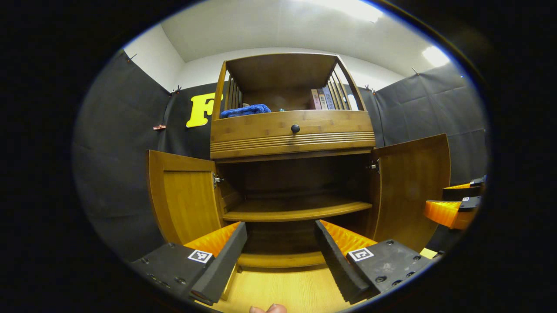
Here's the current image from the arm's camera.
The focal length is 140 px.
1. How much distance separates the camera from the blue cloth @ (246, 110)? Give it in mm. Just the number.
496
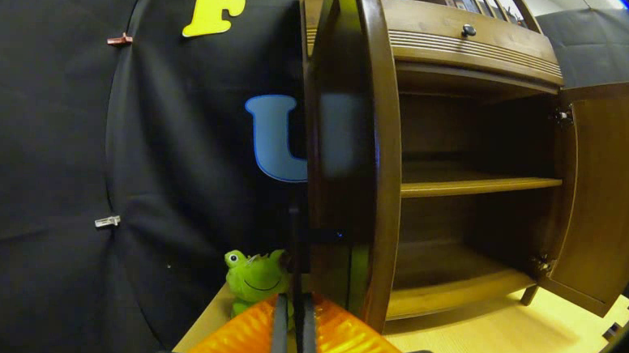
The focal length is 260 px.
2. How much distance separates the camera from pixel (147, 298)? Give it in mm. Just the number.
790
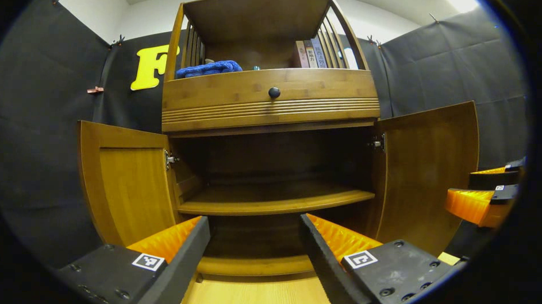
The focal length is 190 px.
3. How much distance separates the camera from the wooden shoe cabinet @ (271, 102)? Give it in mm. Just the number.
413
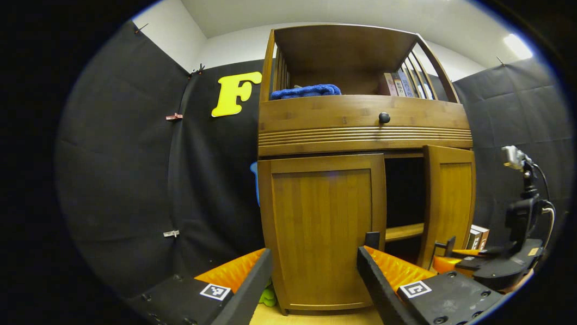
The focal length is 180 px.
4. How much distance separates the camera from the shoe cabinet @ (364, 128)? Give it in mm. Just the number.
348
